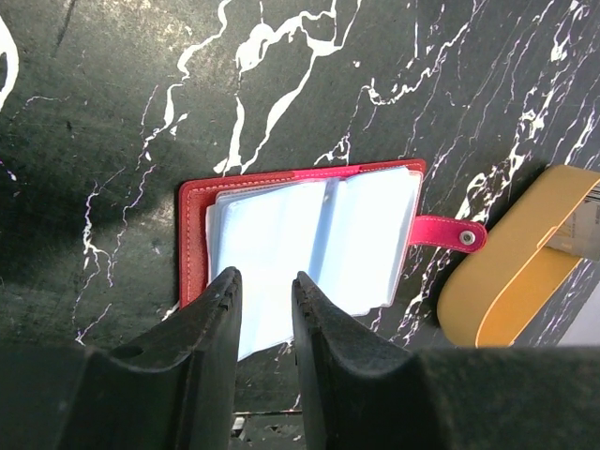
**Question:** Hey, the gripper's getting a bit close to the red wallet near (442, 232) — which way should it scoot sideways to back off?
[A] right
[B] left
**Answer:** B

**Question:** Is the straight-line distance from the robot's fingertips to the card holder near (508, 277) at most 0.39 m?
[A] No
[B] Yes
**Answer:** B

